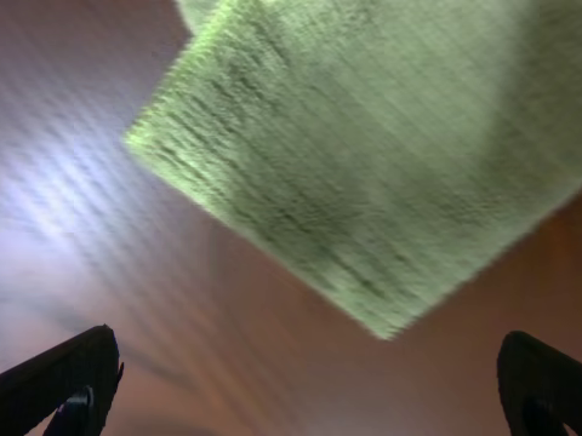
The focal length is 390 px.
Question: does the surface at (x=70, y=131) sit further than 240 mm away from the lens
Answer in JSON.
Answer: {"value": false}

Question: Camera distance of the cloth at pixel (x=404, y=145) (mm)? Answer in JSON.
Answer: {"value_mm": 135}

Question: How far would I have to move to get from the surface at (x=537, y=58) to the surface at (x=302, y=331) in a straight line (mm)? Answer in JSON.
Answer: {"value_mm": 145}

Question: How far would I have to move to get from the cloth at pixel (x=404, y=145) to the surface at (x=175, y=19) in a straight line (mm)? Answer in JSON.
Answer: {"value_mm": 93}

